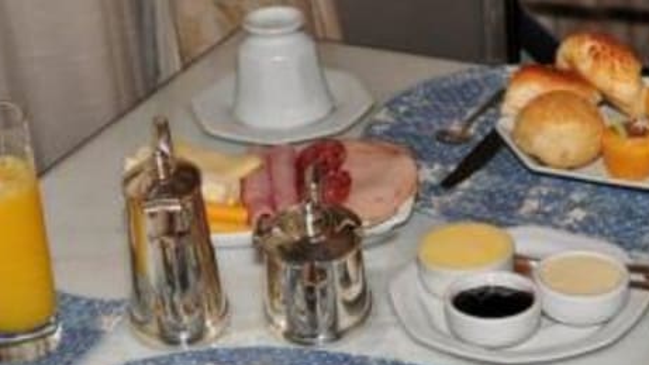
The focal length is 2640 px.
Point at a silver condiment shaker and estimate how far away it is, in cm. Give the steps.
Position in the image: (171, 250)
Opposite edges: (154, 120), (185, 343)
Size in pixels = √((185 - 154)² + (343 - 120)²) = 225 px
True size ≈ 14.2 cm
Depth = focal length · true size / size in pixels = 2640 · 14.2 / 225 = 166.6 cm
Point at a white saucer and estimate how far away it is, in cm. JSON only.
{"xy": [546, 336], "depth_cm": 166.9}
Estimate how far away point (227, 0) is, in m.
2.306
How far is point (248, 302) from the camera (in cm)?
173.0
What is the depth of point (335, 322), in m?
1.682
